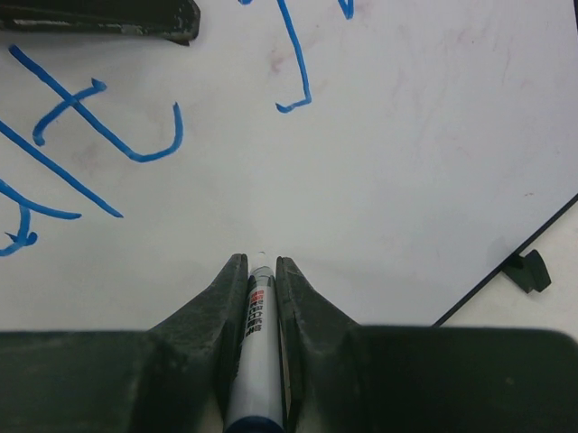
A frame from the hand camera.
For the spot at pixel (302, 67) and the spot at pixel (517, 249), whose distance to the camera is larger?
The spot at pixel (517, 249).
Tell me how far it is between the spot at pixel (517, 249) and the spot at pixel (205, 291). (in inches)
11.4 inches.
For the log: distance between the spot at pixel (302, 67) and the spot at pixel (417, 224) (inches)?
5.0 inches.
